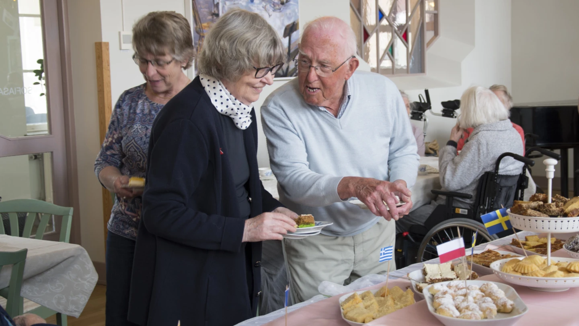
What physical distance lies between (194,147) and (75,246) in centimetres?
128

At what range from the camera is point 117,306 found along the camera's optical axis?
74.7 inches

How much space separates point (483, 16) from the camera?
830cm

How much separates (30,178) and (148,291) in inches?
117

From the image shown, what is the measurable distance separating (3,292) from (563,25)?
8.36 metres

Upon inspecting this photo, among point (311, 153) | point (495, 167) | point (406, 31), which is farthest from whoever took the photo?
point (406, 31)

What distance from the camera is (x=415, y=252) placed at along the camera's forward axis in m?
3.89

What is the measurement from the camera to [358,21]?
7160 mm

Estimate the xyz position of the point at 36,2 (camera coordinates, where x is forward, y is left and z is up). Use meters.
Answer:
(3.98, 1.84, 1.17)

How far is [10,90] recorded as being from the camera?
390 cm

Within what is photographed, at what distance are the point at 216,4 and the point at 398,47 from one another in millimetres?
3718

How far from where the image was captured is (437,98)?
7.59 metres

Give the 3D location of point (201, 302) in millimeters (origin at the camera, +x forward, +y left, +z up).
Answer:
(1483, 239, -379)

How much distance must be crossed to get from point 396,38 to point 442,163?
4.35m

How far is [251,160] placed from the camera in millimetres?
1652

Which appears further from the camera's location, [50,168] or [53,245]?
[50,168]

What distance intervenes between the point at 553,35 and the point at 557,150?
1.82 metres

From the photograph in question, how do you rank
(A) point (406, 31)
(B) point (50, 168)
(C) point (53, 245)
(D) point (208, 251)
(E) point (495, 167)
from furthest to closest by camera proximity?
(A) point (406, 31)
(B) point (50, 168)
(E) point (495, 167)
(C) point (53, 245)
(D) point (208, 251)

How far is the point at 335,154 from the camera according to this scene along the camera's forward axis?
6.45 feet

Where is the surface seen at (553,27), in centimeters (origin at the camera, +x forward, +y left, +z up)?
(829, -401, 206)

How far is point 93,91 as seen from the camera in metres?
4.03

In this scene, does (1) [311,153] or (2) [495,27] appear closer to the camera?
(1) [311,153]

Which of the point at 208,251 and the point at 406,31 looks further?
the point at 406,31
